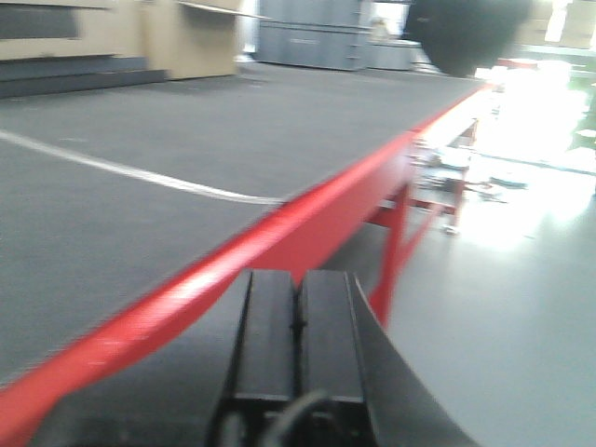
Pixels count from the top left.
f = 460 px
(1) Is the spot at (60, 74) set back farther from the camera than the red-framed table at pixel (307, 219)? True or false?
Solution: true
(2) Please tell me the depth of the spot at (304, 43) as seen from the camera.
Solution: 86.6 inches from the camera.
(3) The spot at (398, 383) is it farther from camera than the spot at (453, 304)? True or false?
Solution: false
